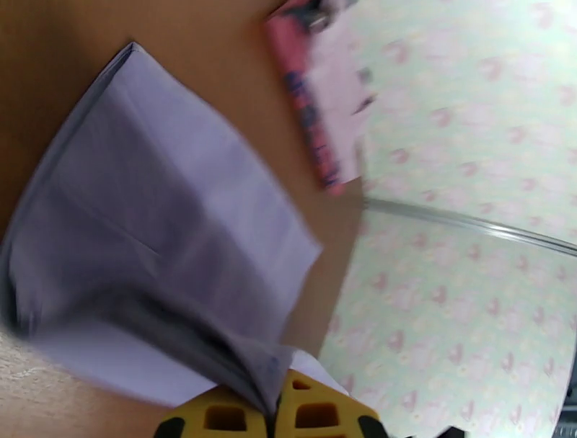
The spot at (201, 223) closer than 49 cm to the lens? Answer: Yes.
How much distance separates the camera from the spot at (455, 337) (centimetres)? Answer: Roughly 71.4 cm.
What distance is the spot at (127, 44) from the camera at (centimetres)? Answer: Roughly 12.9 cm from the viewpoint.
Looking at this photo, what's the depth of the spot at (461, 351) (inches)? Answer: Somewhere near 27.1 in.
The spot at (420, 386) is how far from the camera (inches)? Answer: Estimated at 26.9 in.
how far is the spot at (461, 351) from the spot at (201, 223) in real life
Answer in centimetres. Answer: Estimated: 83.9 cm.
